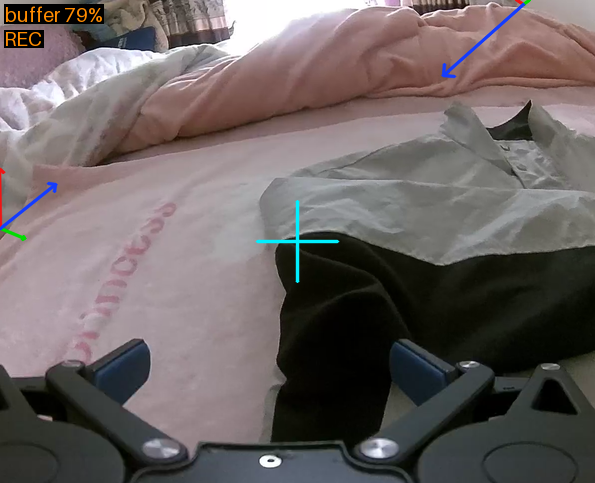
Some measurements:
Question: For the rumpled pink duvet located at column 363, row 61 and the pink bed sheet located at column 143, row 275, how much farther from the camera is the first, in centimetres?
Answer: 29.9

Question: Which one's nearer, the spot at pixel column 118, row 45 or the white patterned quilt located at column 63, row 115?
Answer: white patterned quilt located at column 63, row 115

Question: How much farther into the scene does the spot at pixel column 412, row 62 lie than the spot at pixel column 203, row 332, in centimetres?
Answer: 36.6

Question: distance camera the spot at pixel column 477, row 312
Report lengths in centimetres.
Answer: 19.3

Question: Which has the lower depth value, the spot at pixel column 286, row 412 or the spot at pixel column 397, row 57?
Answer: spot at pixel column 286, row 412

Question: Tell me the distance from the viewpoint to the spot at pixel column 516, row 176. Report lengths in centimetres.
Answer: 31.3

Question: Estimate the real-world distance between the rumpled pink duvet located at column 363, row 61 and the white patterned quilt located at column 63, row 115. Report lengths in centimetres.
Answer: 54.1

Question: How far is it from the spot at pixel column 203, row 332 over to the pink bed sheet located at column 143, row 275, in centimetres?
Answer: 9.5

